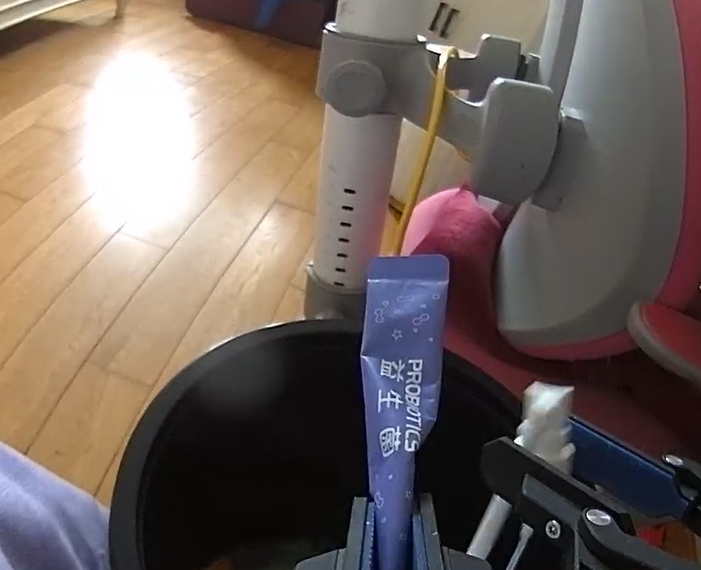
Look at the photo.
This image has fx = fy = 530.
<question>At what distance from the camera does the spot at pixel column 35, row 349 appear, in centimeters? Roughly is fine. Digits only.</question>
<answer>73</answer>
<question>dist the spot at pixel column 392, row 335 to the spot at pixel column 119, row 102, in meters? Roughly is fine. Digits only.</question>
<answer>1.55</answer>
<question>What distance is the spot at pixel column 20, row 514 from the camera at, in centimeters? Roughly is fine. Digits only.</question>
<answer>12</answer>
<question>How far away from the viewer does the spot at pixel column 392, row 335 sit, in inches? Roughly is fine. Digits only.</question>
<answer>6</answer>
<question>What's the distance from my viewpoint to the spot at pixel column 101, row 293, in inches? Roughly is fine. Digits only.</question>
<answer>34</answer>
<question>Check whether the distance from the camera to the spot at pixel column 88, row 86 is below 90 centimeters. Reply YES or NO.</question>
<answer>NO</answer>
